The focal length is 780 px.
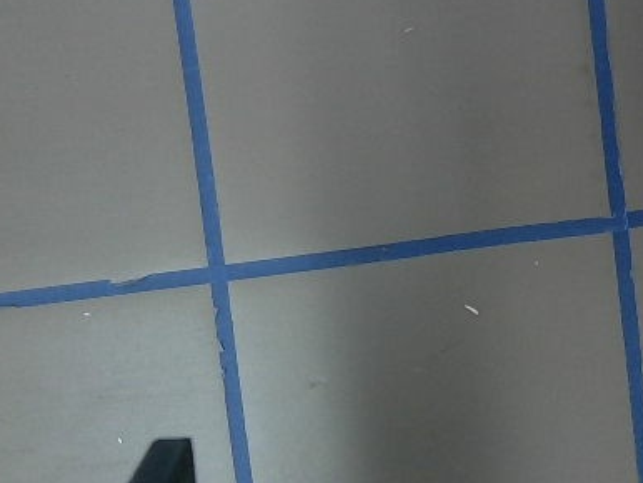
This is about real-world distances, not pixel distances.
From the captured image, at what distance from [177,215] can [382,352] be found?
5.79 inches

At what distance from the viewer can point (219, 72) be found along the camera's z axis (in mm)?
470

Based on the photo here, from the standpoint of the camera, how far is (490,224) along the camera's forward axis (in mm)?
460

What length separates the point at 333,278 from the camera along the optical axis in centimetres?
46.6

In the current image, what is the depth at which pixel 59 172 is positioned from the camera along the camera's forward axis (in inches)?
18.74

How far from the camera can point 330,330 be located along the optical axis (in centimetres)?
46.7

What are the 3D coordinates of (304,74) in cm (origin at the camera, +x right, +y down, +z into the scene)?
(-1.0, -9.9, 46.7)

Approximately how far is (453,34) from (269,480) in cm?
28.9

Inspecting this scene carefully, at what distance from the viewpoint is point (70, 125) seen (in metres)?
0.475

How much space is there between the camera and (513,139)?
1.506 feet

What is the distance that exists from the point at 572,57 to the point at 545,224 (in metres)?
0.100

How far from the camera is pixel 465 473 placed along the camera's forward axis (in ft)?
1.516

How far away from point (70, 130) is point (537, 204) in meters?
0.281

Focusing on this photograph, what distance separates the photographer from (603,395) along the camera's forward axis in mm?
457

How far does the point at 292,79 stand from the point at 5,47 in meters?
0.170

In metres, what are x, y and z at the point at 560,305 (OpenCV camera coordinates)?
(0.143, 0.038, 0.458)

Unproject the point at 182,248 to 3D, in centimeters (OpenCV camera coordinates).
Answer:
(-8.3, 0.5, 47.2)

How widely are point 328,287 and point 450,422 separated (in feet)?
0.359
